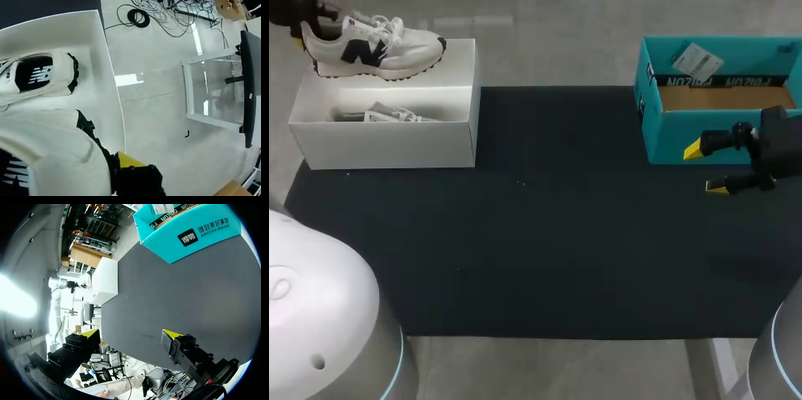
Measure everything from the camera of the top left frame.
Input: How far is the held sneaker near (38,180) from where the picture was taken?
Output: around 49 mm
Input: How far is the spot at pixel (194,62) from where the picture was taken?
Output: around 1129 mm
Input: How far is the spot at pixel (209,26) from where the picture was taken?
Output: around 1460 mm
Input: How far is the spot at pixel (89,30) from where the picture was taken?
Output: around 220 mm
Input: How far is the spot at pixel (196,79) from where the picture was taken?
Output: around 1356 mm
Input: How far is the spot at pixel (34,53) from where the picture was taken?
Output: around 186 mm
